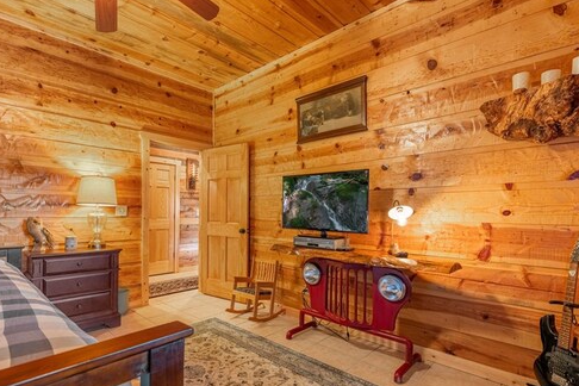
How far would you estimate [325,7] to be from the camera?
2751 mm

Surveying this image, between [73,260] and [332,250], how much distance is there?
230cm

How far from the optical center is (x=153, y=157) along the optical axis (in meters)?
4.98

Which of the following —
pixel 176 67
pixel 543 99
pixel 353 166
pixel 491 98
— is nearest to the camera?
pixel 543 99

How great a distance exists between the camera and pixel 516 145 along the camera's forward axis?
7.26ft

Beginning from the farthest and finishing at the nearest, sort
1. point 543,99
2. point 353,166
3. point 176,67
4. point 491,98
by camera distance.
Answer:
point 176,67
point 353,166
point 491,98
point 543,99

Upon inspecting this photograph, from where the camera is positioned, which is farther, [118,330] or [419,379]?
[118,330]

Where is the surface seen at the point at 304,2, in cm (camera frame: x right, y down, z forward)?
(10, -156, 267)

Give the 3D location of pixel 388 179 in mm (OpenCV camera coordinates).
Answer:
(804, -103, 2697)

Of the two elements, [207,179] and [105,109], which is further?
[207,179]

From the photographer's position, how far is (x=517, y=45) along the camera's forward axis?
2.24 m

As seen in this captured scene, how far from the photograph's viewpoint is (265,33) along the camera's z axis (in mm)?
3068

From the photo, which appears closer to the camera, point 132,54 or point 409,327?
point 409,327

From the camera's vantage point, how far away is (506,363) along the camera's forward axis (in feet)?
7.05

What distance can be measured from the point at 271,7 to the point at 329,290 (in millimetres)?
2431

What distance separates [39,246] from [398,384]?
3162mm

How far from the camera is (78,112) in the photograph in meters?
3.02

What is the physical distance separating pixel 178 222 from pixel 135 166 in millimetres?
2058

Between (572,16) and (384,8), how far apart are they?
1.23 metres

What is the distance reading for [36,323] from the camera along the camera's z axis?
0.94m

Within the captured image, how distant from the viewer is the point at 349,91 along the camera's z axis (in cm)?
298

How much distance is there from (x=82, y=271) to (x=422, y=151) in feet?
10.1

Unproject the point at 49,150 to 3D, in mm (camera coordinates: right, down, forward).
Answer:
(-2368, -414, 2812)
